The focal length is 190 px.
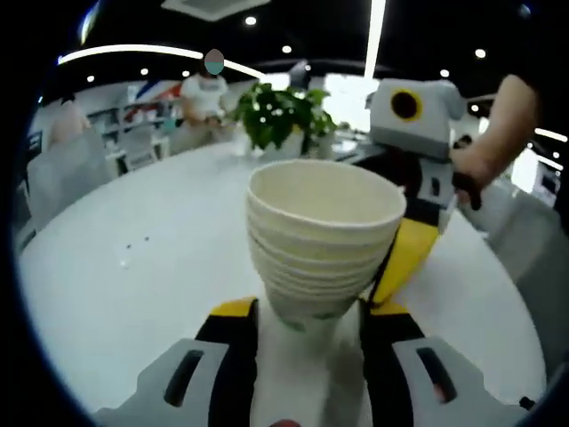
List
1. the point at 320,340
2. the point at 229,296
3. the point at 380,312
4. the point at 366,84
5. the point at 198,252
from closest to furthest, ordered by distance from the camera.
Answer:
1. the point at 380,312
2. the point at 320,340
3. the point at 229,296
4. the point at 198,252
5. the point at 366,84

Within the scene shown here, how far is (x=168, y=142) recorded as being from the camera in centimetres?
194.2

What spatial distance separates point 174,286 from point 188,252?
0.194ft

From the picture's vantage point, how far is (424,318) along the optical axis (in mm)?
141

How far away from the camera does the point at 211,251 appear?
21.3cm

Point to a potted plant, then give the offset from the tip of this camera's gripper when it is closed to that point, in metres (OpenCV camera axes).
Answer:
(283,116), offset (-0.060, -0.368, 0.400)

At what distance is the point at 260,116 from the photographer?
1.759ft

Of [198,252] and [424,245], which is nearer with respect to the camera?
[424,245]

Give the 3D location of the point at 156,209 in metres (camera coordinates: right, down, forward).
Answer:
(-0.291, -0.018, 0.291)

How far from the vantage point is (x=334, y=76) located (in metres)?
4.023

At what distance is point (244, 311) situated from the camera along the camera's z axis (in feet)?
0.291

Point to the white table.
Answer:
[133,267]

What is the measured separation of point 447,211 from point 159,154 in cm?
283.4

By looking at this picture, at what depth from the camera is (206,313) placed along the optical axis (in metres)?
0.138

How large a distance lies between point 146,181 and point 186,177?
161 mm

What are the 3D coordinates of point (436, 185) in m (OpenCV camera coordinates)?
(0.101, -0.025, 0.115)

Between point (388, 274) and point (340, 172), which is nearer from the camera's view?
point (388, 274)

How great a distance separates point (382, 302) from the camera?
84mm

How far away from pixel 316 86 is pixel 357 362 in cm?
555.8
